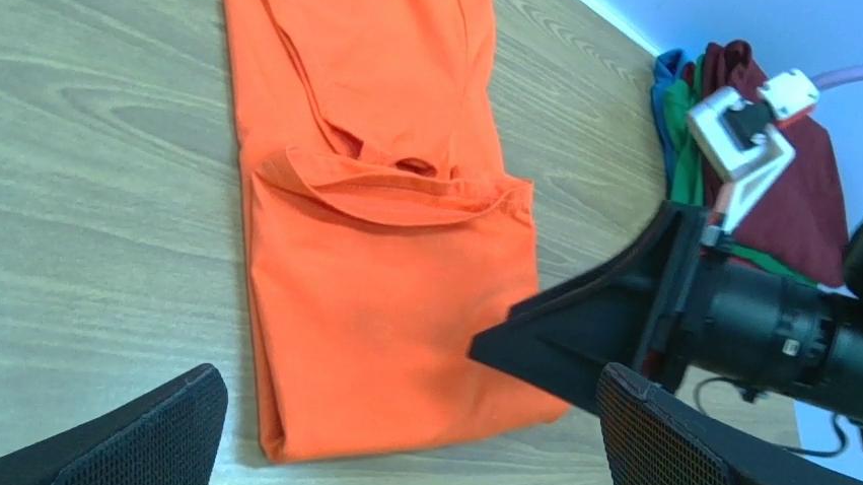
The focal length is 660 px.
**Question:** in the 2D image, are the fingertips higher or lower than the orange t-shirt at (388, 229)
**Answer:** In the 2D image, the fingertips appear lower than the orange t-shirt at (388, 229).

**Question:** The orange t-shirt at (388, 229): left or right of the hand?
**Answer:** Easy: left.

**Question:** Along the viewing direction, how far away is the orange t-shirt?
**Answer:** The depth is 410 millimetres.

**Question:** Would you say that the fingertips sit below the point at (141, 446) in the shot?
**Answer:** No.

